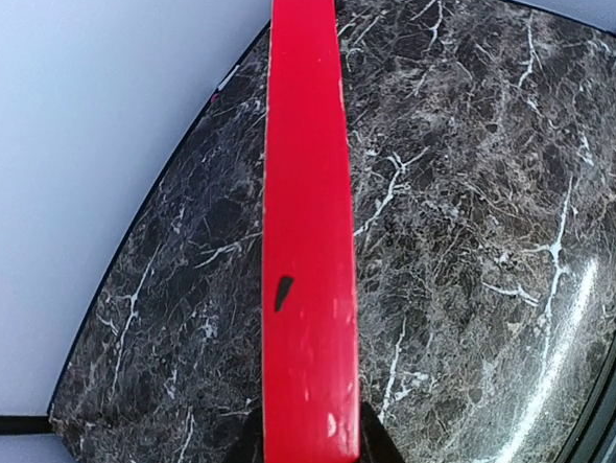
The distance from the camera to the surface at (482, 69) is forty-five centimetres.
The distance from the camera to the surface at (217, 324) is forty-six centimetres.
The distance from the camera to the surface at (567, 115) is thirty-eight centimetres.
